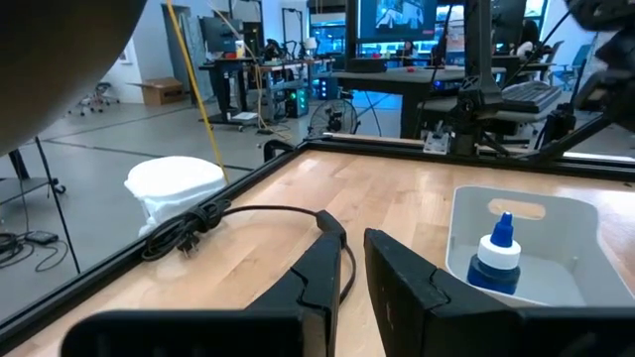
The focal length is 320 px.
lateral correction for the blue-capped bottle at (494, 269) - Right: 12 centimeters.
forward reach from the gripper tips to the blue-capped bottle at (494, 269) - 11 centimeters.
